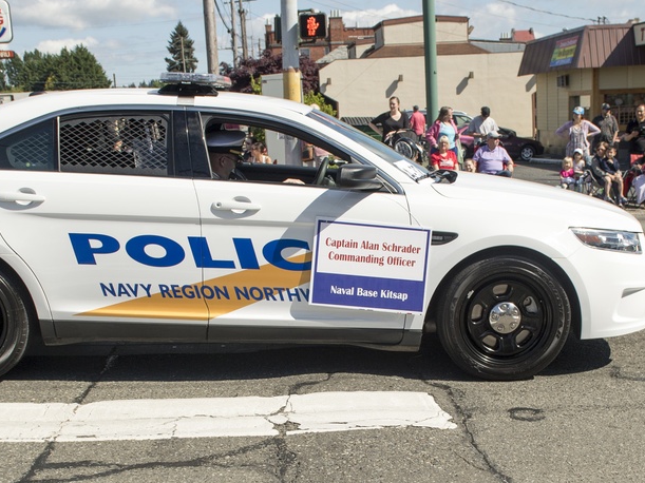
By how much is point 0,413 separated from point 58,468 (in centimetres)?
87

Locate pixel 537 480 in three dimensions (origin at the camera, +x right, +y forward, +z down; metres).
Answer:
(0.93, 3.92, 1.03)

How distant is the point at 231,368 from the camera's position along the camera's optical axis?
5.53 metres

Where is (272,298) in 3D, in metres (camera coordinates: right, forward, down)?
(-0.29, 5.09, 0.33)

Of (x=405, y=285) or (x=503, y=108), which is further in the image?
(x=503, y=108)

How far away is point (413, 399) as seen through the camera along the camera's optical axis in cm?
494

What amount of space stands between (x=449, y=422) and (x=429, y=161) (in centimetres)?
839

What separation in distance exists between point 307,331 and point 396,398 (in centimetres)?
63

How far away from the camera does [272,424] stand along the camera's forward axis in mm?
4523

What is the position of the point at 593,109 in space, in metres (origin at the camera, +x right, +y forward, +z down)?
(8.65, 29.06, -4.25)

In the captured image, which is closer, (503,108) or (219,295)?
(219,295)

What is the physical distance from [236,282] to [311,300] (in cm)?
44

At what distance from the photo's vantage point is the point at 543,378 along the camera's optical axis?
5.41m

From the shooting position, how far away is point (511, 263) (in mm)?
5146

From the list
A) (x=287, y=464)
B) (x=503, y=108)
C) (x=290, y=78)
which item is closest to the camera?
(x=287, y=464)

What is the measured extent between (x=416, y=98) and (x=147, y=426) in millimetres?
48462

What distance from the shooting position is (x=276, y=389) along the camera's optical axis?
511 cm

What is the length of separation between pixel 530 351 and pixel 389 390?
87 cm

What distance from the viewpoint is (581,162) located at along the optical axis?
635 inches

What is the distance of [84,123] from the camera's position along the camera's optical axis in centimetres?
510

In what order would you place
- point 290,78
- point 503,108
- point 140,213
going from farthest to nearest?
point 503,108 > point 290,78 > point 140,213

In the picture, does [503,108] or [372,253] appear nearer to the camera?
[372,253]

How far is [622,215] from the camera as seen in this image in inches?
216
